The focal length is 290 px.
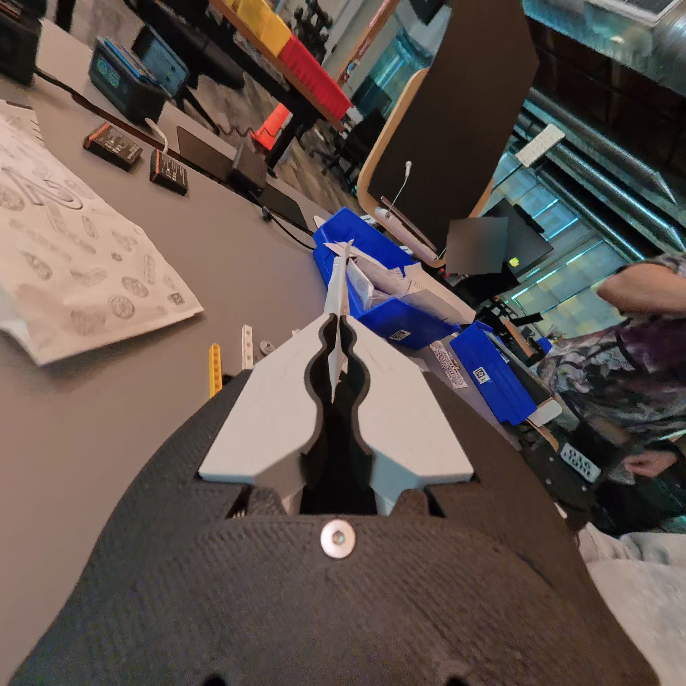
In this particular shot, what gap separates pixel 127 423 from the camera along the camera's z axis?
0.192 meters

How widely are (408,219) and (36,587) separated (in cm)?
62.9

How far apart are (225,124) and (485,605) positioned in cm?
331.4

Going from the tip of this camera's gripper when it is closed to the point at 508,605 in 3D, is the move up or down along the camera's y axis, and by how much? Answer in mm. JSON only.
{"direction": "down", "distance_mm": 54}

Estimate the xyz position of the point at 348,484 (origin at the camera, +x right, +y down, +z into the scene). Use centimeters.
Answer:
(0.6, 13.9, 28.2)

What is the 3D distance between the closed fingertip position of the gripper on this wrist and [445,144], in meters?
0.564

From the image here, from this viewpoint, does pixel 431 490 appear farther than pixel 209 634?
Yes

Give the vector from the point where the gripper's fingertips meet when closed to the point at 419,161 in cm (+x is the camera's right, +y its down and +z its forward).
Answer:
(14.1, -31.7, 37.3)

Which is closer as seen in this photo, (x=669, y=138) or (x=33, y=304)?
(x=33, y=304)

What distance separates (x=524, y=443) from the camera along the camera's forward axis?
2.727 ft

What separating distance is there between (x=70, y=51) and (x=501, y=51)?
0.694 meters

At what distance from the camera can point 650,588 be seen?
0.353 meters

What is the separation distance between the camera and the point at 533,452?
36.3 cm

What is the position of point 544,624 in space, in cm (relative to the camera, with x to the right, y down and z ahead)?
(2.9, 4.0, 4.1)

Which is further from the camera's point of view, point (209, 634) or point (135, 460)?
point (135, 460)

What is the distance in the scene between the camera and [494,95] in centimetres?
56.8

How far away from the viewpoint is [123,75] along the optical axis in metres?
0.356

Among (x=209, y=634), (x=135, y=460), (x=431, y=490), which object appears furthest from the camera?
(x=135, y=460)

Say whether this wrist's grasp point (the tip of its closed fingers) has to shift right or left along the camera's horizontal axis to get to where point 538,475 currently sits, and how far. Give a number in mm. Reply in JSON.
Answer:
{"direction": "right", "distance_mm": 227}

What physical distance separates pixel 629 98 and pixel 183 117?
214.03 inches

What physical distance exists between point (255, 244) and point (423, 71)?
38.5 cm

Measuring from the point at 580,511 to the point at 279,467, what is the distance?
395 mm

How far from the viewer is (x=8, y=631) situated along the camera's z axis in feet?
0.399

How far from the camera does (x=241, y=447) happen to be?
2.76 inches

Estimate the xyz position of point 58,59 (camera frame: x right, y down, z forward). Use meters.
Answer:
(-0.347, -0.345, 0.351)

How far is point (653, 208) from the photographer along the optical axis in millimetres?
4149

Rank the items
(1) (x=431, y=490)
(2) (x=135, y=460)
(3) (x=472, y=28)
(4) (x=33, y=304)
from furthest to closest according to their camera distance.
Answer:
(3) (x=472, y=28) → (2) (x=135, y=460) → (4) (x=33, y=304) → (1) (x=431, y=490)
